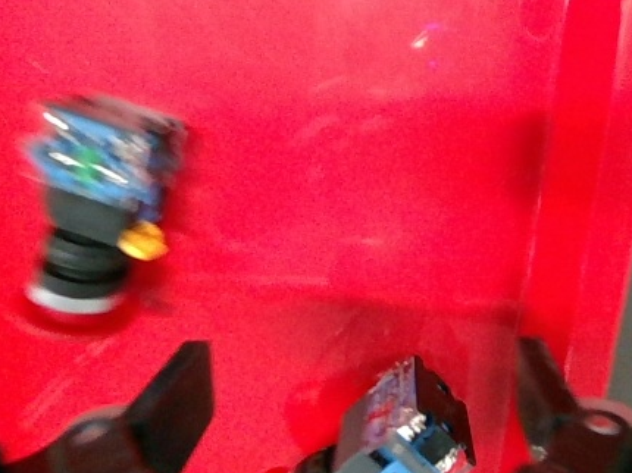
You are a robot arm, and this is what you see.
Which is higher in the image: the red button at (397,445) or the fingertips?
The fingertips

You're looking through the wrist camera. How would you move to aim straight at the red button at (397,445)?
Right: 0.9 centimetres, down: 2.3 centimetres

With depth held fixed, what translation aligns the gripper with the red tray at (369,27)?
Right: 0.0 centimetres, up: 10.4 centimetres

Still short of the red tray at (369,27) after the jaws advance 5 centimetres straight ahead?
Nope

